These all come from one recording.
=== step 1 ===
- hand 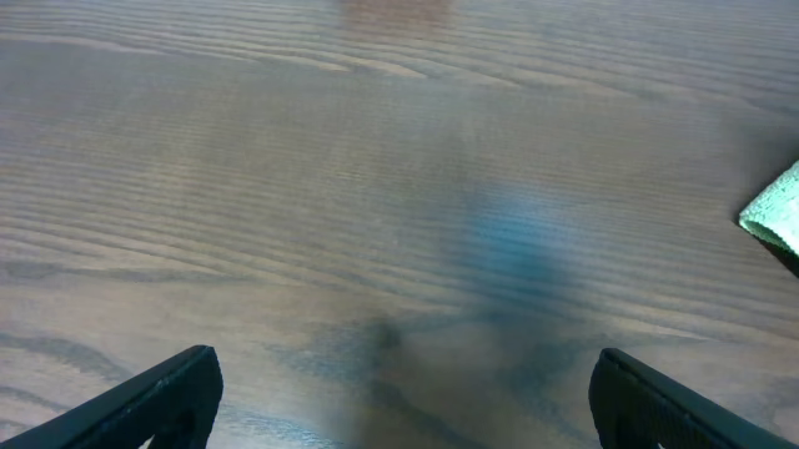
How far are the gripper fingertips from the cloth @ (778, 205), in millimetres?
260mm
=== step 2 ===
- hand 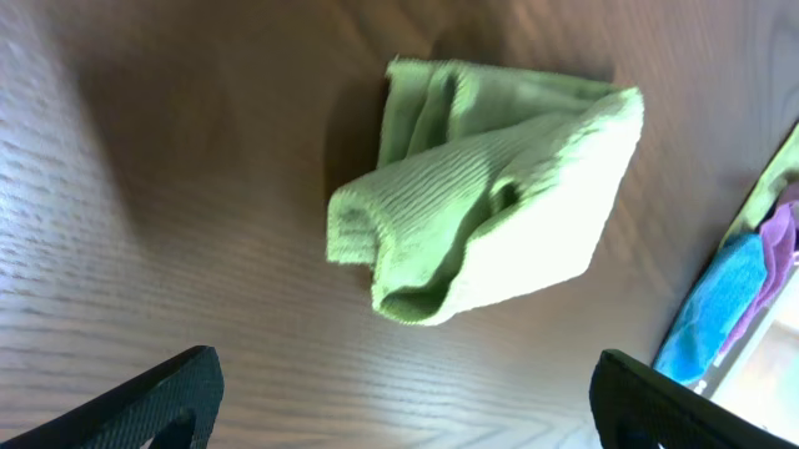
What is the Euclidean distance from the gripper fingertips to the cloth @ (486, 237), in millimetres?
72mm
